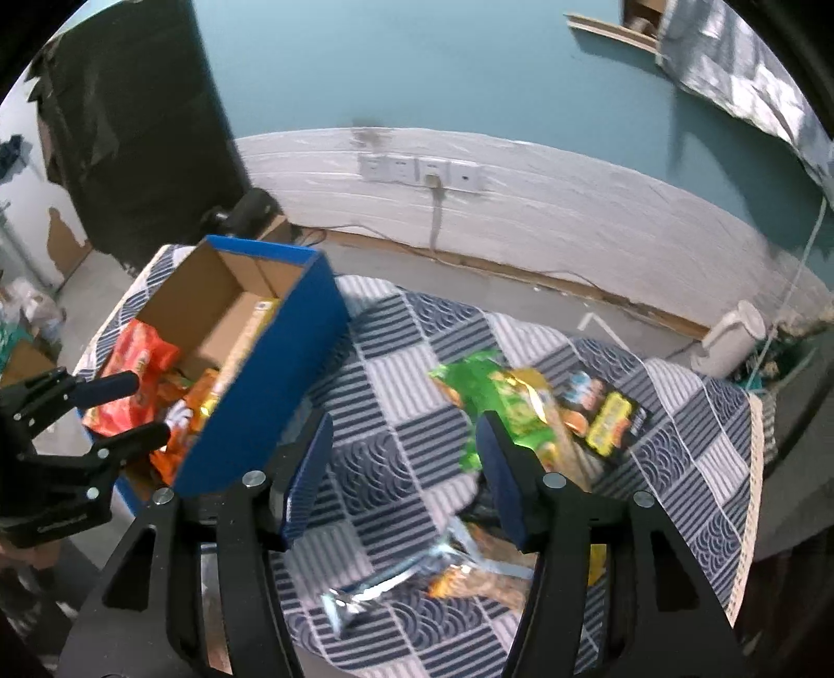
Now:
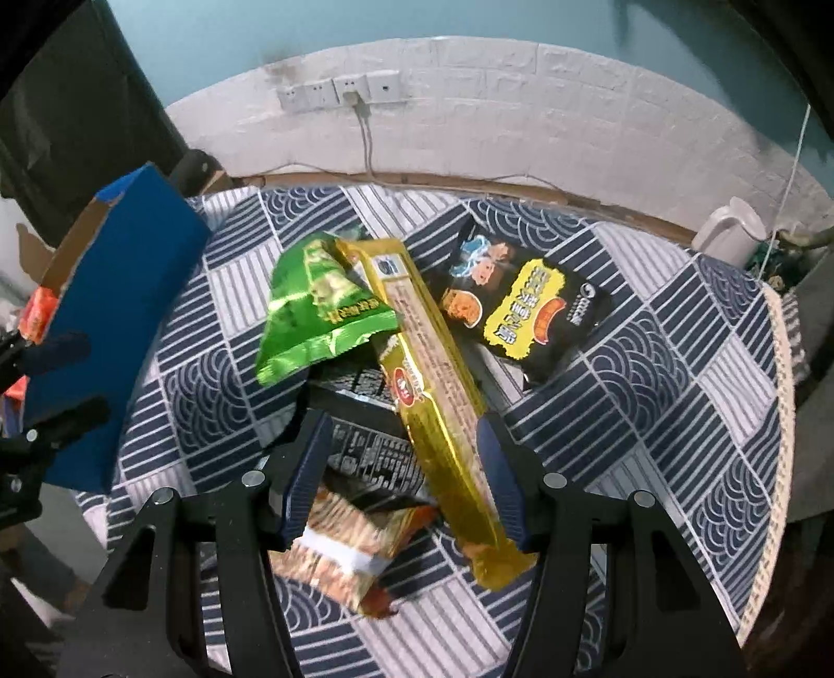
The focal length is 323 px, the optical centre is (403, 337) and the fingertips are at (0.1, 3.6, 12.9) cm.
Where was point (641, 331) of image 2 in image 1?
[665, 434]
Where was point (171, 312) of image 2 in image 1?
[323, 393]
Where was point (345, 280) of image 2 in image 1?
[527, 409]
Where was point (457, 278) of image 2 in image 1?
[572, 403]
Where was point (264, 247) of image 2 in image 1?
[416, 350]
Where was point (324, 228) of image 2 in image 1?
[471, 345]
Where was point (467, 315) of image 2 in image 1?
[578, 428]
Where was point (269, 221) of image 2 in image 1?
[419, 326]
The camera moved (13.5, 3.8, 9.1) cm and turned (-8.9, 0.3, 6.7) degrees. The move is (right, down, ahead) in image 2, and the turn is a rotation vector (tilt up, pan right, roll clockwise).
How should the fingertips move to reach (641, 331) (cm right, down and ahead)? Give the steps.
Same point in image 1: (665, 434)
Lens distortion: too large to triangulate
Depth by eye ~ 18.9 cm
Right of the camera ~ 17.4 cm
Down from the camera ~ -0.4 cm
Offset = (right, down, depth) - fingertips = (17.4, -0.4, 18.9) - (0.1, 3.6, 12.9) = (17.3, -4.0, 6.0) cm
Would closing now pinch that exact spot? no
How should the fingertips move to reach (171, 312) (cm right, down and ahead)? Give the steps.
Same point in image 1: (323, 393)
Lens distortion: too large to triangulate
Depth by eye ~ 23.9 cm
Right of the camera ~ -21.2 cm
Down from the camera ~ -2.3 cm
Offset = (right, down, depth) - fingertips = (-21.2, -2.3, 23.9) - (0.1, 3.6, 12.9) = (-21.3, -5.9, 11.0) cm
Would closing now pinch that exact spot? no
